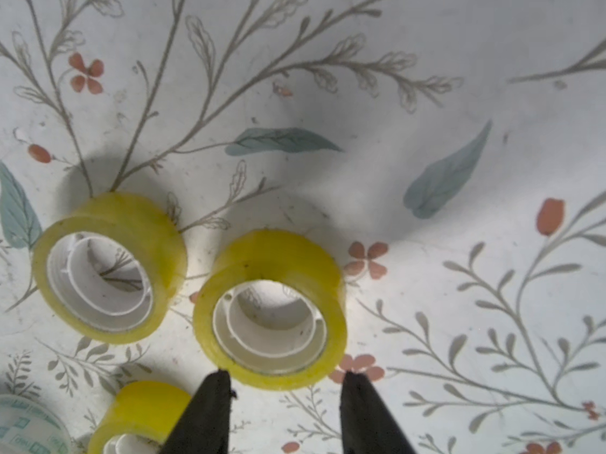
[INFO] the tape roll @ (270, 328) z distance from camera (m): 0.13
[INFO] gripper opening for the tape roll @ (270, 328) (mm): 46
